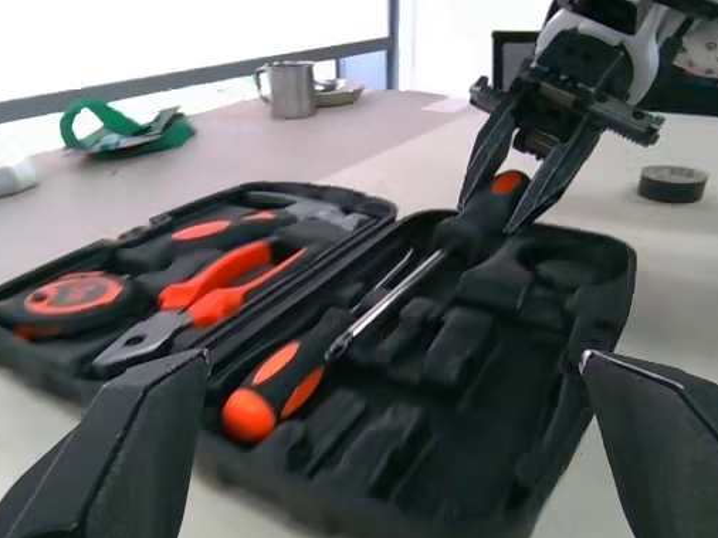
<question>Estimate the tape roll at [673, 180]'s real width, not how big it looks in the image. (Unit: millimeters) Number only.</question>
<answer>49</answer>
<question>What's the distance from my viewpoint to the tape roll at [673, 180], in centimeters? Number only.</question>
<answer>44.4</answer>
